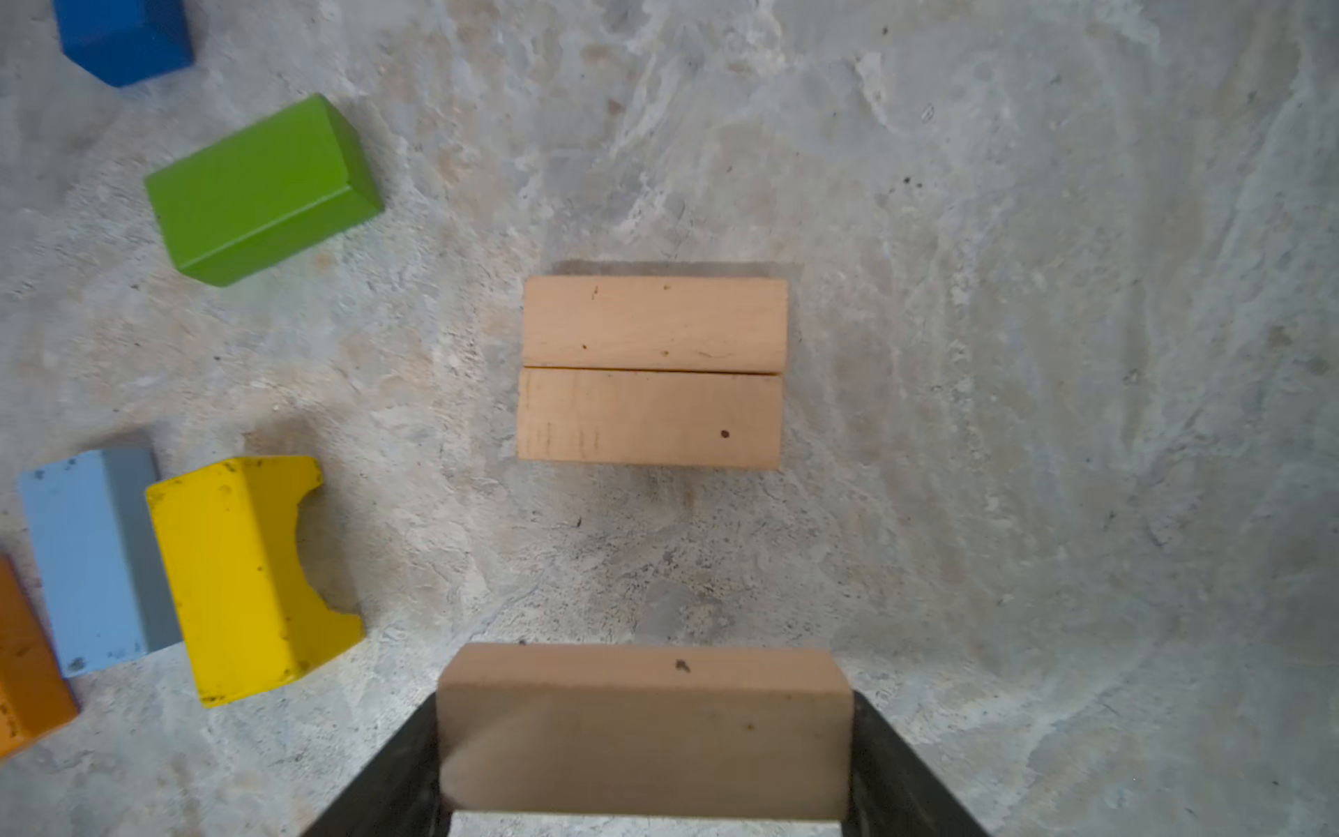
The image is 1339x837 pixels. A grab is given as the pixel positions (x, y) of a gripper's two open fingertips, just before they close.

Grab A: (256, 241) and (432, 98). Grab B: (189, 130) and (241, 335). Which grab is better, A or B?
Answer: B

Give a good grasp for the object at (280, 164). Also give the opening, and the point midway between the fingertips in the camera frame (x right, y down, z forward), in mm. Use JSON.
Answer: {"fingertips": [[277, 319], [306, 77]], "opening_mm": 73, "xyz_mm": [-114, -75, 151]}

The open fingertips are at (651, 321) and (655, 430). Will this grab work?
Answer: No

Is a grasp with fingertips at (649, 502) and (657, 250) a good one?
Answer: Yes

